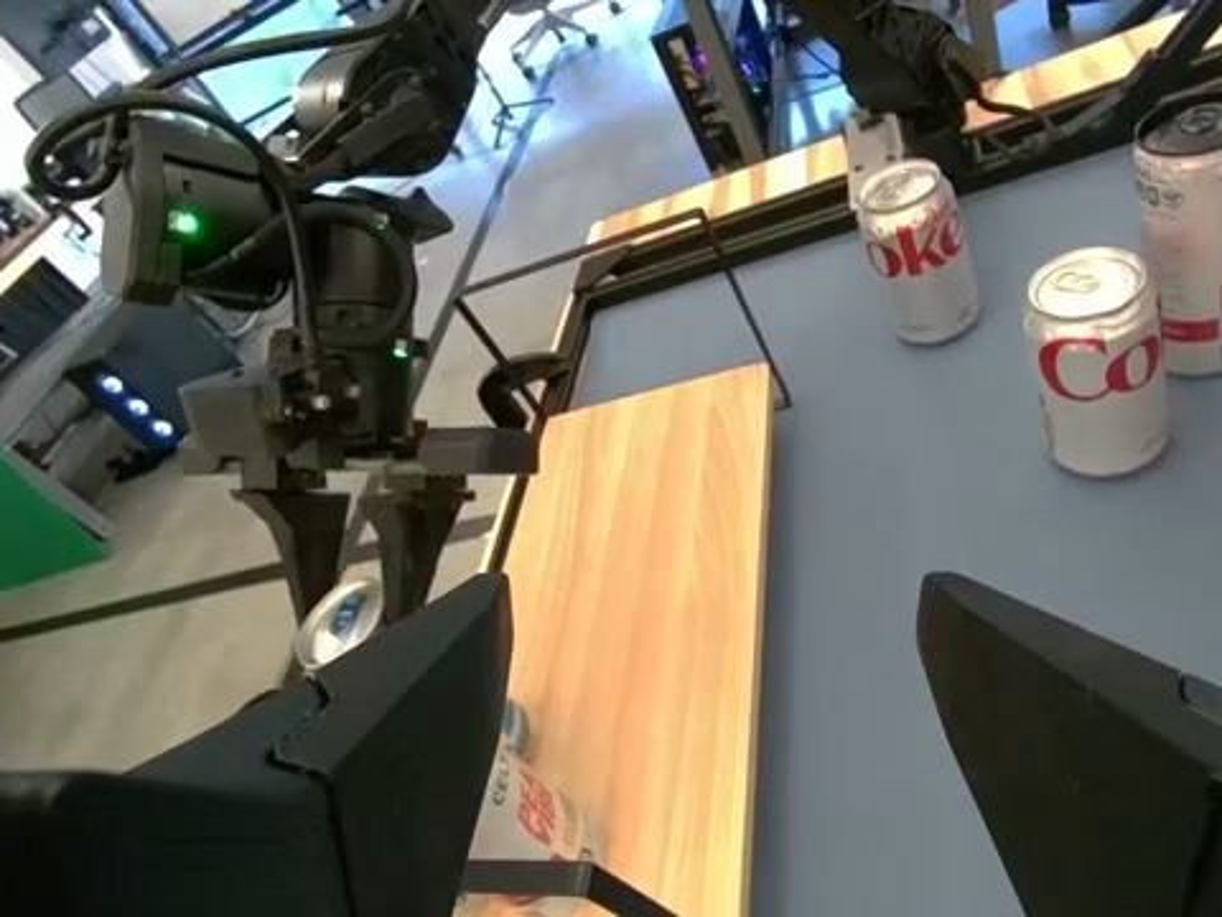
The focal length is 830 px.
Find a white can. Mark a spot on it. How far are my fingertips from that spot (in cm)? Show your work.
Where the fingertips would meet: at (715, 609), depth ≈ 11.0 cm
White can: at (912, 225), depth ≈ 55.7 cm
Ahead = object depth - fingertip depth = 55.7 - 11.0 = 44.7 cm
Right of the fingertips ≈ 17.5 cm
Down from the fingertips ≈ -18.2 cm
Total distance = √(ahead² + right² + down²) = √(44.7² + 17.5² + (-18.2)²) = 51.3 cm
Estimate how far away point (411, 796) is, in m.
0.073
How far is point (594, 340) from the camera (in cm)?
83.6
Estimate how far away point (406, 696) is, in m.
0.071
